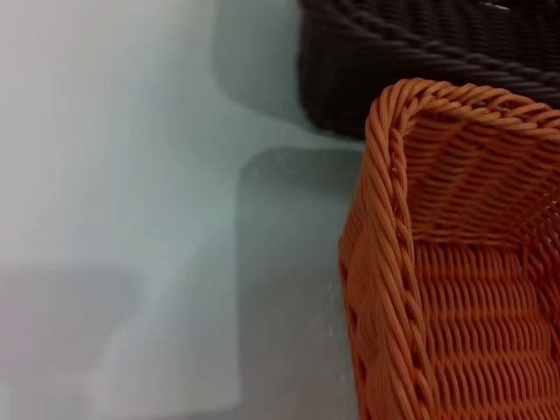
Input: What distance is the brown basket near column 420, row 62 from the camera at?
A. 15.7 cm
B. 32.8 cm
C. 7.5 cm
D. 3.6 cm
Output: B
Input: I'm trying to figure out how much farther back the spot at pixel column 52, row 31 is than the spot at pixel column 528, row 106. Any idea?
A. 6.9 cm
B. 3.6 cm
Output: A
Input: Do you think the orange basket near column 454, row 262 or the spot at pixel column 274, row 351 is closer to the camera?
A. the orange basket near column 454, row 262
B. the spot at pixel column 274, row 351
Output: B
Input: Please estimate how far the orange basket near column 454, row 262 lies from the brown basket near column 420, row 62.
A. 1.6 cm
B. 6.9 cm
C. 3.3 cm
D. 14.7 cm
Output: D
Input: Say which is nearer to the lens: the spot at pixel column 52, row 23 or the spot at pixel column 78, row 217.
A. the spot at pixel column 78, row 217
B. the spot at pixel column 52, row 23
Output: A
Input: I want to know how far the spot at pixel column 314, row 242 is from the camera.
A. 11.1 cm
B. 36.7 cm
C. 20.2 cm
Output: B
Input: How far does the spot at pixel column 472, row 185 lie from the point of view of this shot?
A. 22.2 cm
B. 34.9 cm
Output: B
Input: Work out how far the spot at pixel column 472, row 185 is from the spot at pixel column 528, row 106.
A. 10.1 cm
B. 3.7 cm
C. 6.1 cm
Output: C
